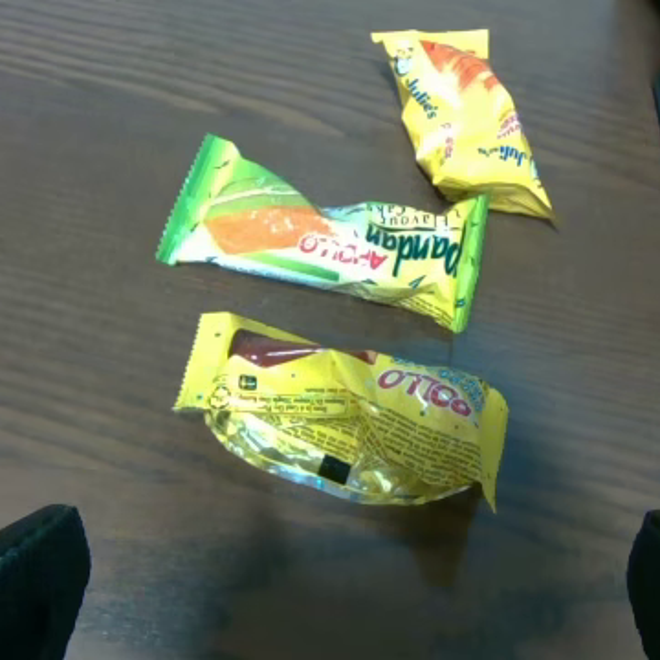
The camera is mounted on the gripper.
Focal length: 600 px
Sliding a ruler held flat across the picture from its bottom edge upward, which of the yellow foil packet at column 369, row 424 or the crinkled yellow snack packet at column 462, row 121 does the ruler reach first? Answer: the yellow foil packet
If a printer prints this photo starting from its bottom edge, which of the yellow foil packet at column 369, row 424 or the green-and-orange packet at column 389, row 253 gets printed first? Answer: the yellow foil packet
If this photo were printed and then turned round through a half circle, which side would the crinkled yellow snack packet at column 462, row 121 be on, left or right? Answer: left
